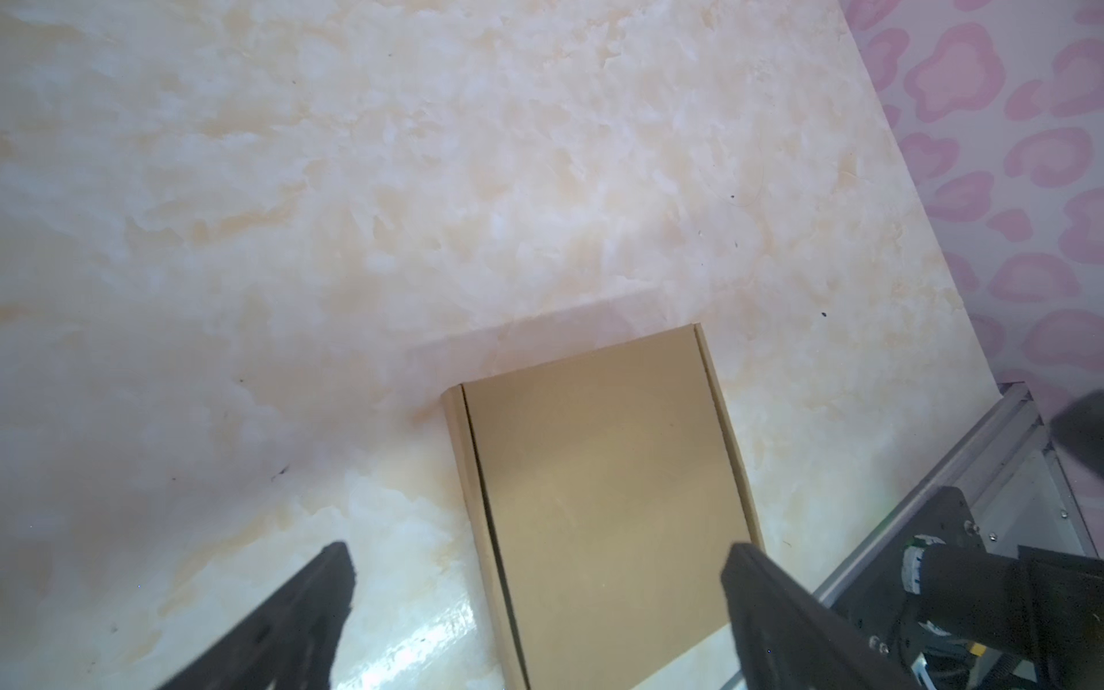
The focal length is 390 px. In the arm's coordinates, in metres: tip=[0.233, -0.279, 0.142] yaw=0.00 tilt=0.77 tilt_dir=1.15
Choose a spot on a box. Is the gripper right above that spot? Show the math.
Box: at (604, 480)
Where the gripper would land: (451, 492)
Offset right in the image ≈ 0.070 m
Offset up in the image ≈ 0.007 m
Image right, in the arm's axes = (cos(yaw), sin(yaw)) = (cos(0.00), sin(0.00)) = (1.000, 0.000)
Image up, in the arm's axes = (-sin(yaw), cos(yaw)) = (0.000, 1.000)
Move = offset right * image right + offset up * image up = 0.070 * (1.000, 0.000) + 0.007 * (0.000, 1.000) = (0.070, 0.007) m
Goal = tip + move = (0.233, -0.279) + (0.070, 0.007) = (0.303, -0.272) m
Length of the move = sqrt(0.070^2 + 0.007^2) = 0.070 m
Lined up (within 0.02 m)? 0.070 >= 0.02, so no
